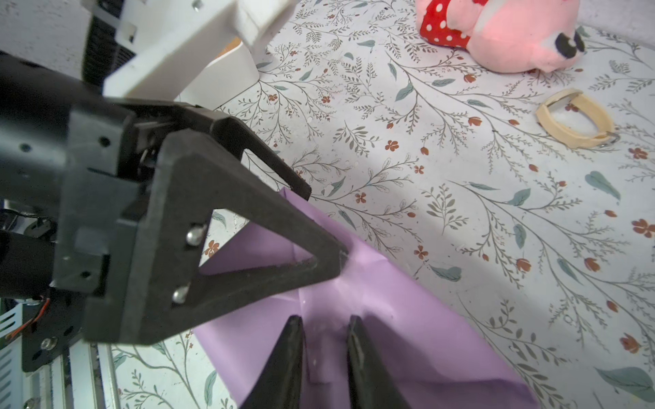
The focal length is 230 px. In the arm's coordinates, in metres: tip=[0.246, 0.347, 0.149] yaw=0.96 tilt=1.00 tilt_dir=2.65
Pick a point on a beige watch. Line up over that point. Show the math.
Beige watch: pixel (571, 138)
Going straight down, the gripper lands at: (323, 329)
Gap right in the image ≈ 0.244 m
Gap up in the image ≈ 0.166 m
Image right, in the arm's axes = (cos(yaw), sin(yaw)) = (cos(0.96), sin(0.96)) = (0.574, 0.819)
Image up, in the arm's axes = (-sin(yaw), cos(yaw)) = (-0.819, 0.574)
Move = gap right × image right + gap up × image up = 0.244 × (0.574, 0.819) + 0.166 × (-0.819, 0.574) = (0.004, 0.295) m
Target = tip + move = (0.246, 0.347) + (0.004, 0.295) = (0.250, 0.642) m
Distance to move = √(0.004² + 0.295²) = 0.295 m
Already lined up (within 0.02 m)? 0.295 ≥ 0.02, so no
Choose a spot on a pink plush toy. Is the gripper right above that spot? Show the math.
Pink plush toy: pixel (517, 36)
Going straight down, the gripper lands at: (323, 329)
Gap right in the image ≈ 0.207 m
Gap up in the image ≈ 0.269 m
Image right, in the arm's axes = (cos(yaw), sin(yaw)) = (cos(0.96), sin(0.96)) = (0.574, 0.819)
Image up, in the arm's axes = (-sin(yaw), cos(yaw)) = (-0.819, 0.574)
Move = gap right × image right + gap up × image up = 0.207 × (0.574, 0.819) + 0.269 × (-0.819, 0.574) = (-0.101, 0.324) m
Target = tip + move = (0.246, 0.347) + (-0.101, 0.324) = (0.145, 0.671) m
Distance to move = √((-0.101)² + 0.324²) = 0.339 m
Lined up (within 0.02 m)? 0.339 ≥ 0.02, so no
